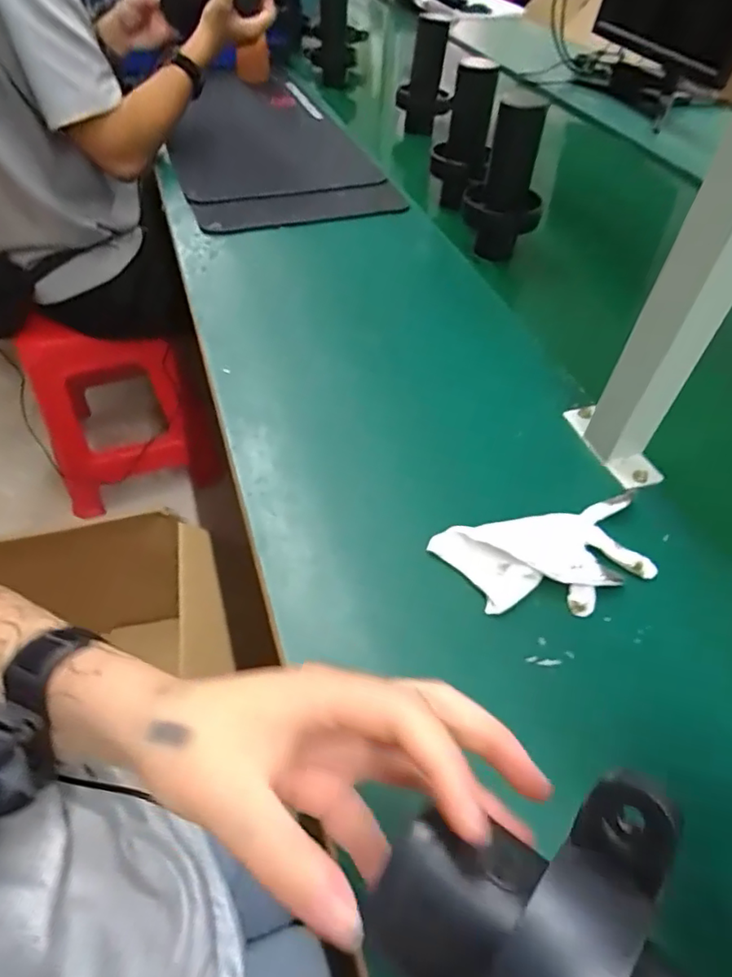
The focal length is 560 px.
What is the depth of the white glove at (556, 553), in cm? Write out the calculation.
Opposite edges: (428, 543), (632, 501)
True size ≈ 15.4 cm
Size in the image = √((632 − 428)² + (543 − 501)²) = 208 px
Depth = focal length × true size / size in the image = 560 × 15.4 / 208 = 41.5 cm
